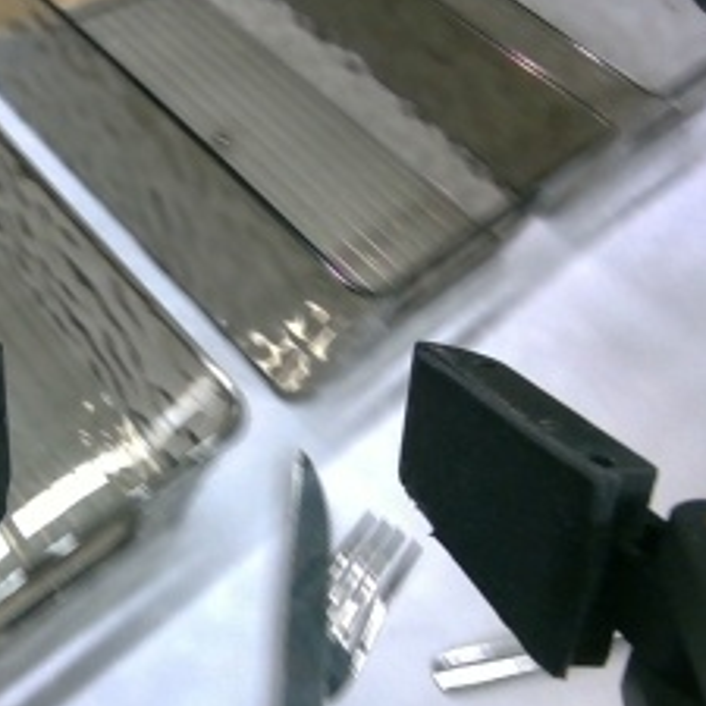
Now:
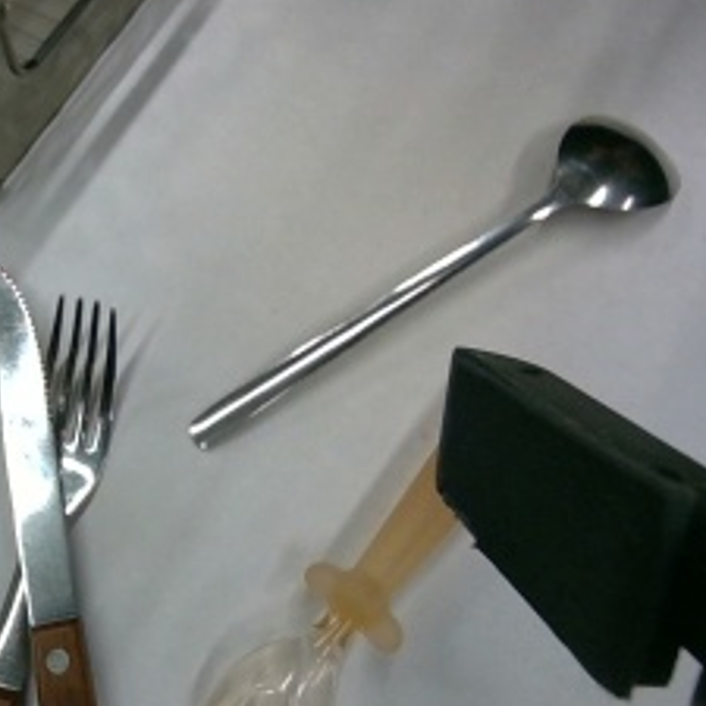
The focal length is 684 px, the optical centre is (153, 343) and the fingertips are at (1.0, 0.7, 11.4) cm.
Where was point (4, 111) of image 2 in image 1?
[358, 346]
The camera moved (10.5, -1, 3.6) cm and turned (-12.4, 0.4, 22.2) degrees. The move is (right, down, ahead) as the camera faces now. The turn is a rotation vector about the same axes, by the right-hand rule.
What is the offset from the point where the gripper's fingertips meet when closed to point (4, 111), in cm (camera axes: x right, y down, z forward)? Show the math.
In image 1: (358, 346)
Lens distortion: small
Corrected for the turn = (358, 346) rotated by (12.4, -0.4, -22.2) degrees = (316, 119)
Shift in x = 316 - 4 = 312 px
Pixels from centre = 316 - 153 = 163 px
Depth = (focal length · move right - pixels from centre · move ahead) / shift = (684 · 10.5 - 163 · 3.6) / 312 = (7182 - 586.8) / 312 = 6595.2 / 312 = 21.1 cm
Right of the camera = (x - centre x) · depth / focal length = (4 - 153) · 21.1 / 684 = -4.6 cm
Down from the camera = (y - centre y) · depth / focal length = (111 - 343) · 21.1 / 684 = -7.2 cm
From the fingertips = (right, down, depth) - fingertips = (-4.6, -7.2, 21.1) - (1.0, 0.7, 11.4) = (-5.6, -7.9, 9.7) cm
Between the fingers? no
